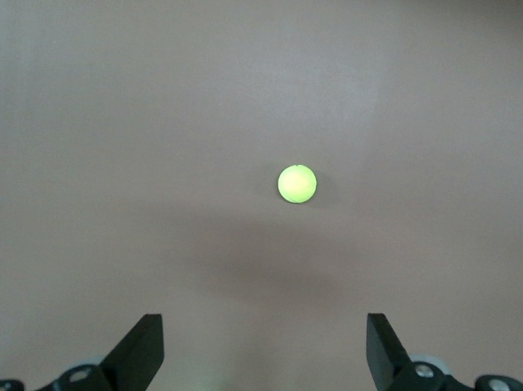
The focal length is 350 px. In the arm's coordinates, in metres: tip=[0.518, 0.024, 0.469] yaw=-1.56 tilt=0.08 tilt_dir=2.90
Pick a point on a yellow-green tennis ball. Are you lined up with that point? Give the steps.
Yellow-green tennis ball: at (296, 182)
Spot straight below the gripper: (287, 185)
Offset right in the image ≈ 0.017 m
Offset up in the image ≈ 0.007 m
Image right, in the arm's axes = (cos(yaw), sin(yaw)) = (cos(-1.56), sin(-1.56)) = (0.011, -1.000)
Image up, in the arm's axes = (-sin(yaw), cos(yaw)) = (1.000, 0.011)
Move = offset right * image right + offset up * image up = 0.017 * (0.011, -1.000) + 0.007 * (1.000, 0.011) = (0.007, -0.017) m
Goal = tip + move = (0.518, 0.024) + (0.007, -0.017) = (0.525, 0.007) m
Distance to move = sqrt(0.007^2 + (-0.017)^2) = 0.018 m
Lined up (within 0.02 m)? 0.018 < 0.02, so yes
